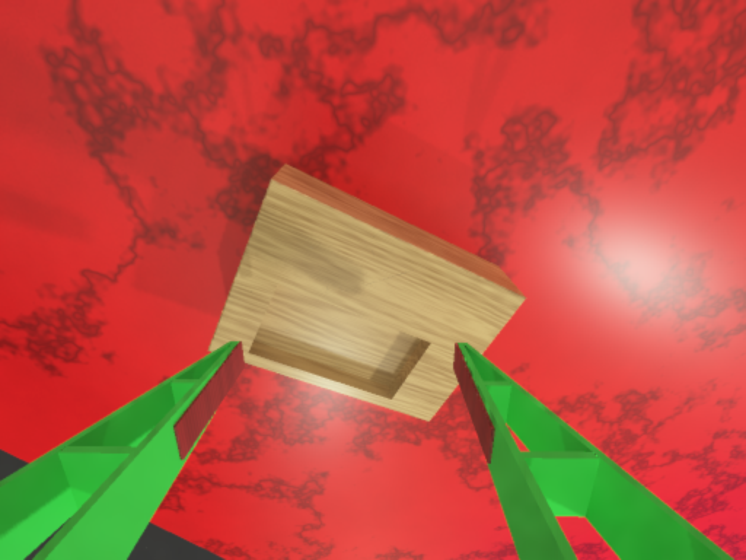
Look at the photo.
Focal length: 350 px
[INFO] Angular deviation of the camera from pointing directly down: 28 deg
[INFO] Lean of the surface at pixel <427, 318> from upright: 90 deg
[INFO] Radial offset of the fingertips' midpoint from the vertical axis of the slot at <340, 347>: 1.6 cm
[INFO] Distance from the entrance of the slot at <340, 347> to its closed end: 0.8 cm
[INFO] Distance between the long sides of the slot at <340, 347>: 3.5 cm
